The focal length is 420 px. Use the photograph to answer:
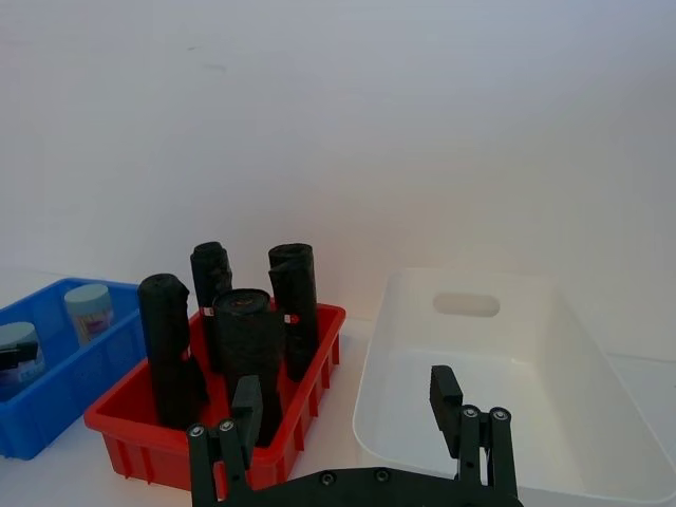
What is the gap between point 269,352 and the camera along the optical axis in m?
0.34

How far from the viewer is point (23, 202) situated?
72.6 cm

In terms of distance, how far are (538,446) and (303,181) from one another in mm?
409

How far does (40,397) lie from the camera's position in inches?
15.36

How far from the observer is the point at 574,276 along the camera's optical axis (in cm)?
51.4

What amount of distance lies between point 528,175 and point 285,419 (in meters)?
0.38

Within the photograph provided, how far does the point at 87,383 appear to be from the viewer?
44.4 centimetres

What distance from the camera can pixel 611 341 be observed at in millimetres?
533

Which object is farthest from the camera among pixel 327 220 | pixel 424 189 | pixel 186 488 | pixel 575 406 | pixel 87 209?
pixel 87 209

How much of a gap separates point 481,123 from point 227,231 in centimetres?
38.5

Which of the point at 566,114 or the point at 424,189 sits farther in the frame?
the point at 424,189

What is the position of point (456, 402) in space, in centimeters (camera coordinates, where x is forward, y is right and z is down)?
(15.3, 4.4, 5.5)

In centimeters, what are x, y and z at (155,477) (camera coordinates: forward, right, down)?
(36.3, -15.9, 19.7)

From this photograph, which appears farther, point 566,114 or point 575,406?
point 566,114

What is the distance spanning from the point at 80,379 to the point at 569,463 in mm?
487

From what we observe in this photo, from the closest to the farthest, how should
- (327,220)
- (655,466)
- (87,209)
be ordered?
(655,466) < (327,220) < (87,209)

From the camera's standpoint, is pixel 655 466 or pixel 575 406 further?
pixel 575 406

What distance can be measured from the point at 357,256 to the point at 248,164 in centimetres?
20.0

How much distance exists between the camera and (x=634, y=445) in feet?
0.94

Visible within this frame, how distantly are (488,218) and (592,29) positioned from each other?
220mm

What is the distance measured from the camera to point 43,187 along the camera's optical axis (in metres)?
0.70

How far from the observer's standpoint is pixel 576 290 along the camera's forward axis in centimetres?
52.1

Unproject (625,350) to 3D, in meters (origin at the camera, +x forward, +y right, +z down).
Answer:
(0.532, 0.373, 0.124)
